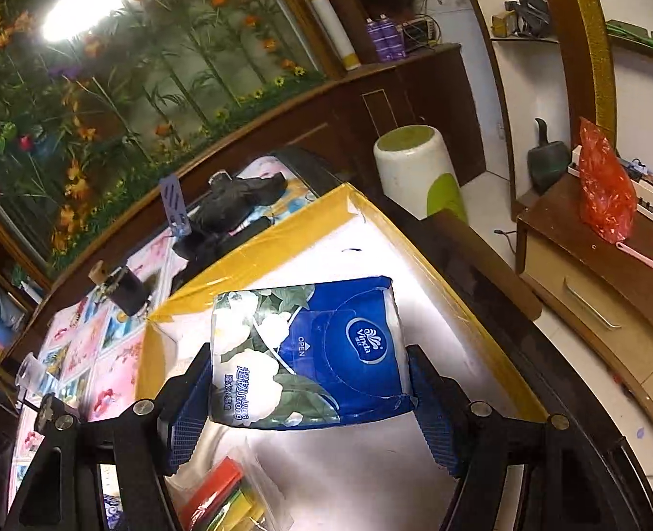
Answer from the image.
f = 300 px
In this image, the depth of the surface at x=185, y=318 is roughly 10.5 inches.
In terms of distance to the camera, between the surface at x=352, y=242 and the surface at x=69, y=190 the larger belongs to the surface at x=69, y=190.
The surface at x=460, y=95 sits 46.2 inches from the camera.
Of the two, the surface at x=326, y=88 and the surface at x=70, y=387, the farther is the surface at x=326, y=88.
